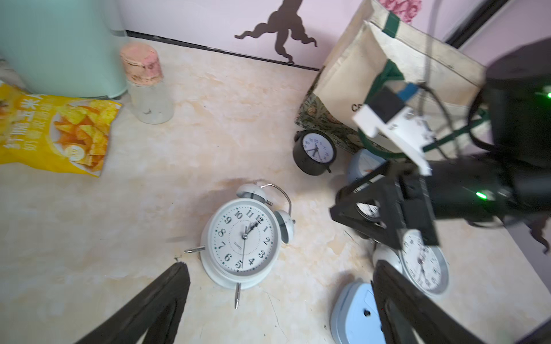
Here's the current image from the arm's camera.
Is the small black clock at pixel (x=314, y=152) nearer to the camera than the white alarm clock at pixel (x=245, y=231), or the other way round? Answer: The white alarm clock is closest.
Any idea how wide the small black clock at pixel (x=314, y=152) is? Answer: Best guess: 3.7 inches.
